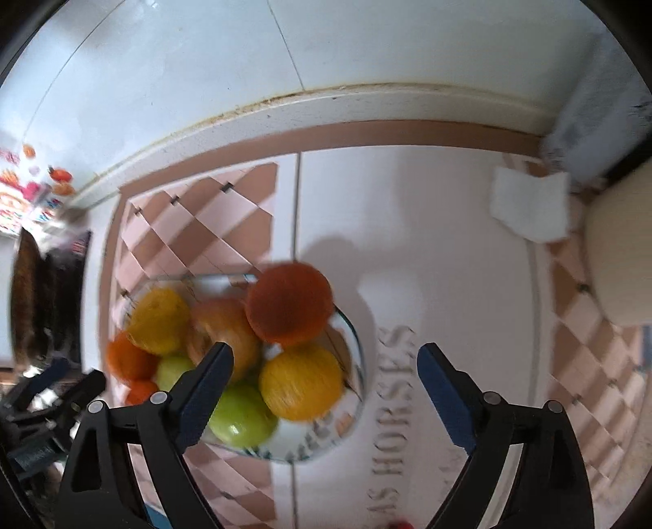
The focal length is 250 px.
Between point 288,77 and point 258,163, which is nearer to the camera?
point 288,77

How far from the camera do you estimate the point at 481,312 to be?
0.183m

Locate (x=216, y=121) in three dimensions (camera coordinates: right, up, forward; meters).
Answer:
(-0.122, 0.175, 0.225)

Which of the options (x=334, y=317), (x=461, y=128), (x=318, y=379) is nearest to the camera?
(x=318, y=379)

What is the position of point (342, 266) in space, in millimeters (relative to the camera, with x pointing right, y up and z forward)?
(15, 9, 214)

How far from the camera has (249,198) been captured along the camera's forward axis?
245mm

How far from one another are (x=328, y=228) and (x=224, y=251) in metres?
0.108

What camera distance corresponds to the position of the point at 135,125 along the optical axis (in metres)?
0.201

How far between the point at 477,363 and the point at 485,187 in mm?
165

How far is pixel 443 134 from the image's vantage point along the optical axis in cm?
21.4

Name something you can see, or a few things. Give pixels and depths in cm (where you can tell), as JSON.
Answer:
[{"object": "cream container", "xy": [620, 261]}, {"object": "folded white tissue", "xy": [530, 208], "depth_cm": 17.2}, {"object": "plate", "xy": [355, 358], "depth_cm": 17.3}]

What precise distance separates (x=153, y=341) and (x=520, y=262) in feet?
1.097

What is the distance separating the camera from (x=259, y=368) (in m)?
0.175

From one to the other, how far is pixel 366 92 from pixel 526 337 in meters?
0.274

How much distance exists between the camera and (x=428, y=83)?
17.8 cm

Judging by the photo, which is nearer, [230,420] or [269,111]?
[230,420]

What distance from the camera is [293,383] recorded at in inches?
5.68

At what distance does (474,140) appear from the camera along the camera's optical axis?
206 millimetres
